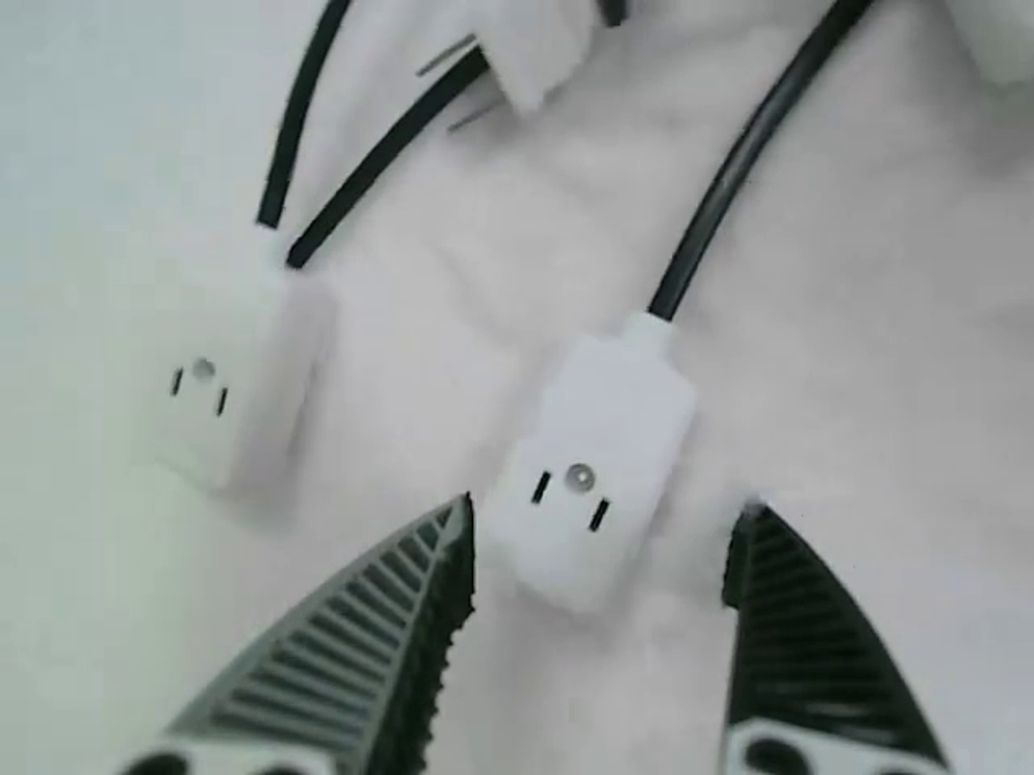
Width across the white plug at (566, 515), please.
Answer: 26 millimeters
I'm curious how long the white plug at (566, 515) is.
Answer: 55 millimeters
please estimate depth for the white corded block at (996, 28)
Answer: 110 millimeters
